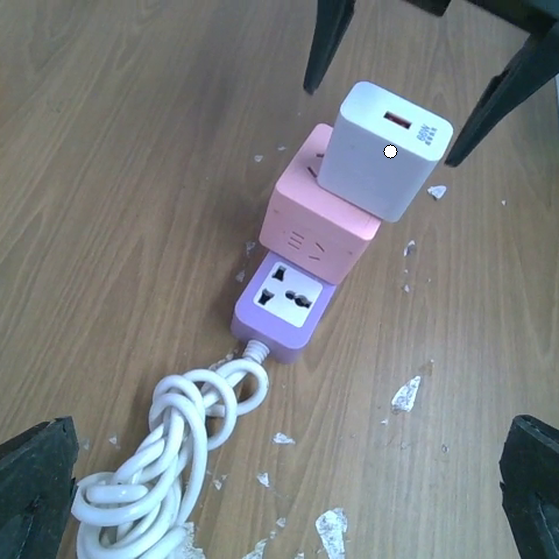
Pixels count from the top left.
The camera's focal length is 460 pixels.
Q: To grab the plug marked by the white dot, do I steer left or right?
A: right
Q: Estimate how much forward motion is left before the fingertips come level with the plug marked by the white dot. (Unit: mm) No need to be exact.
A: 137
